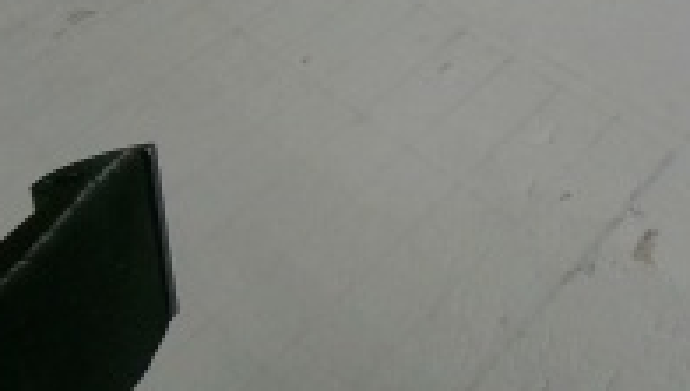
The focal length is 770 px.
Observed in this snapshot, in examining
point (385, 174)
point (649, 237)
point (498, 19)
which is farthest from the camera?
point (498, 19)

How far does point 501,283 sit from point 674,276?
0.04 meters

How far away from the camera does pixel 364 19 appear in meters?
0.25

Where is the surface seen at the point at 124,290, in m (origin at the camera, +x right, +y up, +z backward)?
(-0.022, -0.010, -0.082)

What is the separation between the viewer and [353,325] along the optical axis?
0.622ft

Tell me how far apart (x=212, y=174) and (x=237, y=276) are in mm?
35

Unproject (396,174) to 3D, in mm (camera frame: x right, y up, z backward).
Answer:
(15, 6, -214)

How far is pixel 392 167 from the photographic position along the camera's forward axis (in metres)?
0.22

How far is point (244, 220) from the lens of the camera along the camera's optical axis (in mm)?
211

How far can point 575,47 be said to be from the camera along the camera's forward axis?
0.23 meters

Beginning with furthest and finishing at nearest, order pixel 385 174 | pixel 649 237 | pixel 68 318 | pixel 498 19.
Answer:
pixel 498 19 > pixel 385 174 > pixel 649 237 > pixel 68 318

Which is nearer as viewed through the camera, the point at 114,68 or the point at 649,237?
the point at 649,237

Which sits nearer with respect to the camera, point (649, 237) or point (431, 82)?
point (649, 237)

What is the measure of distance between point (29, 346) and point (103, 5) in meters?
0.22

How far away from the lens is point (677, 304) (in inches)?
7.12

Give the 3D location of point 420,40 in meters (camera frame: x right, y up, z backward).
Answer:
(0.025, 0.050, -0.244)

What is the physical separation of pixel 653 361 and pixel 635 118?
2.96 inches

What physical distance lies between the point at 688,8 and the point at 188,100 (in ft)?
0.54

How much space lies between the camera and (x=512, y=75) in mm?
231

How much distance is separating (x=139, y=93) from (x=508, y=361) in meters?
0.14

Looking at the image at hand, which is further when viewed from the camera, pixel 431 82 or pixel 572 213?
pixel 431 82

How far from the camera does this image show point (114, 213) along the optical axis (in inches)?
3.18

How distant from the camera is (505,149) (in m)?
0.21
